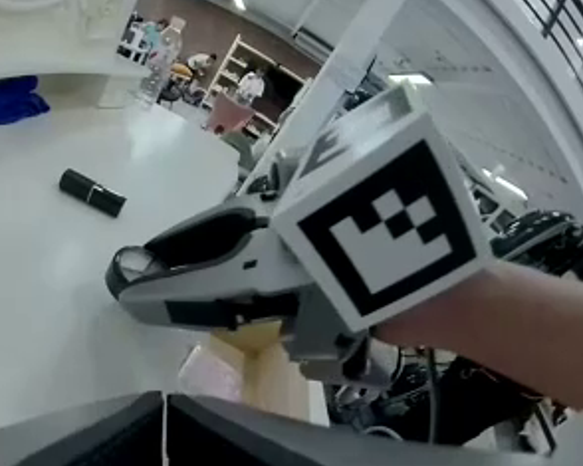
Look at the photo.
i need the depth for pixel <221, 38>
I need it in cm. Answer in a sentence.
The z-distance from the camera to pixel <221, 38> is 439.2 cm.
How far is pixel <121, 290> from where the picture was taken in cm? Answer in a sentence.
The distance between the lens and pixel <121, 290> is 16.8 cm.
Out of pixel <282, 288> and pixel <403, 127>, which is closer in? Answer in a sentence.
Of pixel <282, 288> and pixel <403, 127>, the camera is closer to pixel <403, 127>.
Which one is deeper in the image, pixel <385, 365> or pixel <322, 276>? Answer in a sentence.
Between pixel <322, 276> and pixel <385, 365>, the object deeper in the scene is pixel <385, 365>.
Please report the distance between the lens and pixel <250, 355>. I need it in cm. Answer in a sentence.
The camera sees pixel <250, 355> at a depth of 46.3 cm.
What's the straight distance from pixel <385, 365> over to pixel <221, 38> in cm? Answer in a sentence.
Going straight from pixel <385, 365> to pixel <221, 38> covers 539.2 cm.
